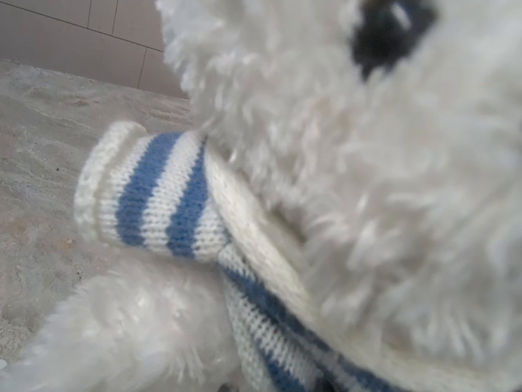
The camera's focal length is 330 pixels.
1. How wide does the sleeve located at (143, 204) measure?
0.037 metres
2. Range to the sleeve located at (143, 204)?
0.087 metres
